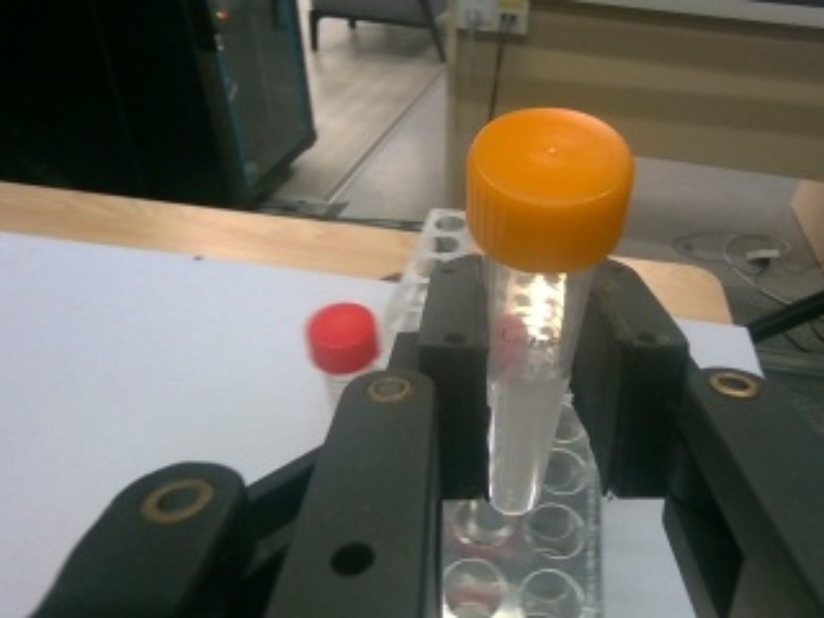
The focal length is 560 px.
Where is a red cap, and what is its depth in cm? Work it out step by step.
Position in the image: (343, 341)
Endpoints: (307, 338), (377, 338)
Apparent size = 377 - 307 = 70 px
Actual size ≈ 2.0 cm
Depth = focal length * actual size / apparent size = 560 * 2.0 / 70 = 16.0 cm
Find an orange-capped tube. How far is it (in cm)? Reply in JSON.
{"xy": [547, 160], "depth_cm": 6.5}
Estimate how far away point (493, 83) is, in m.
1.411
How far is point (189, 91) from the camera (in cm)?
134.8
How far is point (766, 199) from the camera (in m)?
2.123
